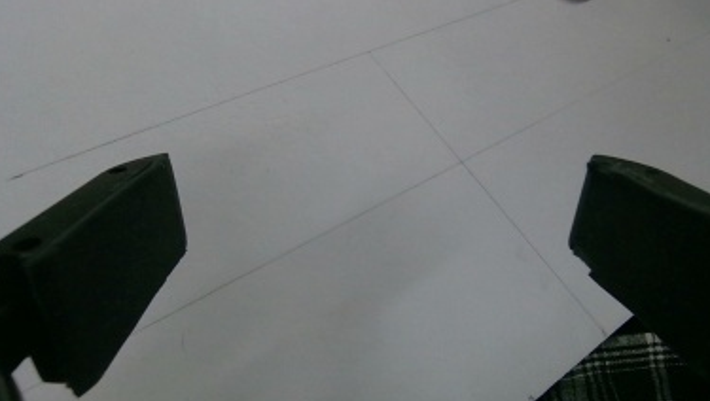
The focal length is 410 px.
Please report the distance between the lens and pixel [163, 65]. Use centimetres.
22.9 centimetres.
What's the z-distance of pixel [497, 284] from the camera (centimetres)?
19.3 centimetres.
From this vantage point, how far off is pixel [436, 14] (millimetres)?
285 millimetres.
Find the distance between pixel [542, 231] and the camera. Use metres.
0.212 metres.
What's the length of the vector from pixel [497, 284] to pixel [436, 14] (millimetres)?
191 millimetres.
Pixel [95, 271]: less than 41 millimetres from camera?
Nope.
